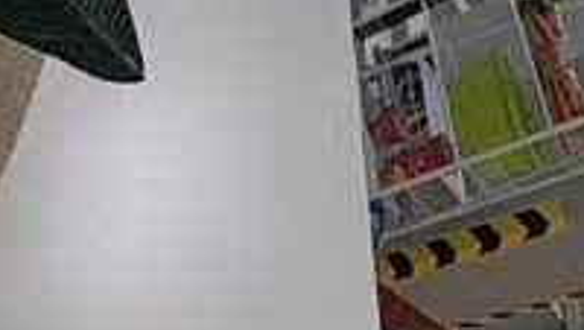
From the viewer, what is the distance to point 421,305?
112.41 inches

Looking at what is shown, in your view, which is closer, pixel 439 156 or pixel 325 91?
pixel 325 91

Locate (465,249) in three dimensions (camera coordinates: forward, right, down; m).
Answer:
(2.439, 0.692, 0.336)

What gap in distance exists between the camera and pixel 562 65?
1.76m

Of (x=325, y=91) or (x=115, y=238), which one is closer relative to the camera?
(x=115, y=238)

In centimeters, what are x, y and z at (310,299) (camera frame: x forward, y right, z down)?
(52.1, 1.7, 11.1)

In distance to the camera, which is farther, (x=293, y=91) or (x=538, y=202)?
(x=538, y=202)

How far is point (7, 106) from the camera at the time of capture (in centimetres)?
31.9

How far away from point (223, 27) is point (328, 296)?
250mm

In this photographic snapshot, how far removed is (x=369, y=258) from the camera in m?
0.63

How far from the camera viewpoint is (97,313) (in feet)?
1.14

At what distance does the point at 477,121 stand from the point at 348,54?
3.608 ft

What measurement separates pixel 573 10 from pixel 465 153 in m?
1.00

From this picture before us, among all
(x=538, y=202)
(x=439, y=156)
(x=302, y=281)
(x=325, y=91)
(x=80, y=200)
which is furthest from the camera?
(x=538, y=202)

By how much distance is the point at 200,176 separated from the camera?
0.47 metres

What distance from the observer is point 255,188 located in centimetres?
51.7

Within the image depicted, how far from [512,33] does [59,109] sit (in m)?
2.14

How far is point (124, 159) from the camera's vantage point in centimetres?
41.0

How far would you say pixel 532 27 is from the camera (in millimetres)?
1890

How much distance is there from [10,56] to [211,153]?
0.18 m

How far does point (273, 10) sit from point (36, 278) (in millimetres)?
419

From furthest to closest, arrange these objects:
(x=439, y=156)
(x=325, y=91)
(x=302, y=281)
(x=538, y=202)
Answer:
(x=538, y=202), (x=439, y=156), (x=325, y=91), (x=302, y=281)

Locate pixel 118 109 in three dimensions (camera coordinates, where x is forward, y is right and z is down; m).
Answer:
(0.425, -0.107, -0.034)
